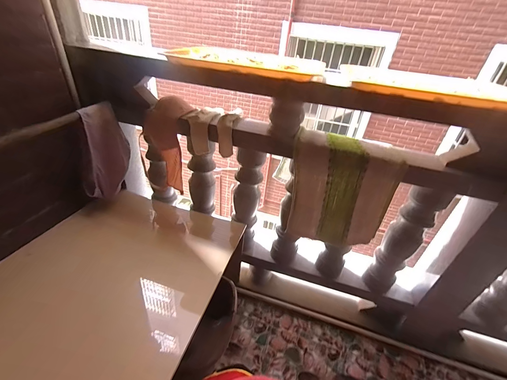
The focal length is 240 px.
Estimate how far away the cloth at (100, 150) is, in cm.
84.2
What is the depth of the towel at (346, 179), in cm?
80.1
